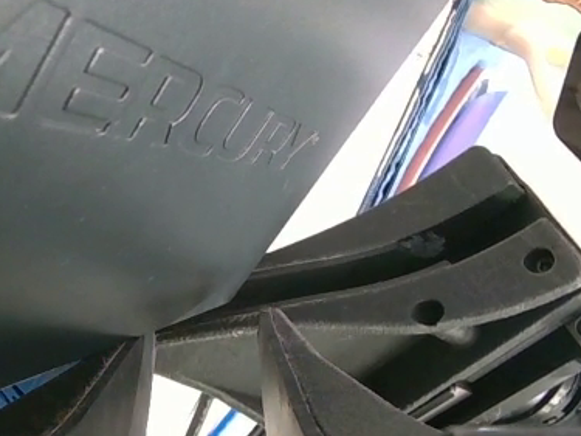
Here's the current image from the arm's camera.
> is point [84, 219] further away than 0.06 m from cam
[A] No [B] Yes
B
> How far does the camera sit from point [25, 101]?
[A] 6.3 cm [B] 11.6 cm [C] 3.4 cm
A
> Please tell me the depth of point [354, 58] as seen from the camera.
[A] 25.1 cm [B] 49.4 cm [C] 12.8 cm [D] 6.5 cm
C
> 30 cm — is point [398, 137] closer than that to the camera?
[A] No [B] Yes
A
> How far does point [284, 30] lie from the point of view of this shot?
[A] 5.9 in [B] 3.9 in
B
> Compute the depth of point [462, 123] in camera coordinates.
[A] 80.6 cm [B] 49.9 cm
B
